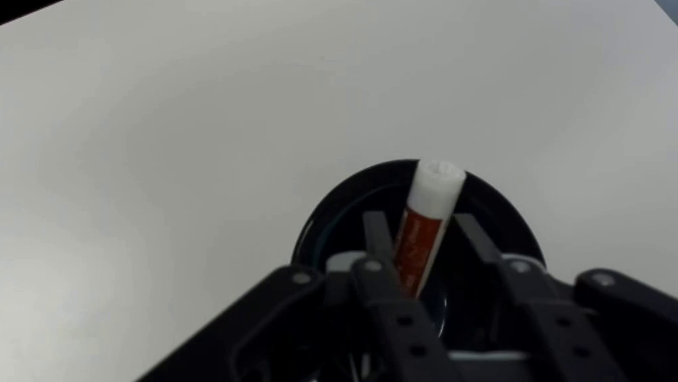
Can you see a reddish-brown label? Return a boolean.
true
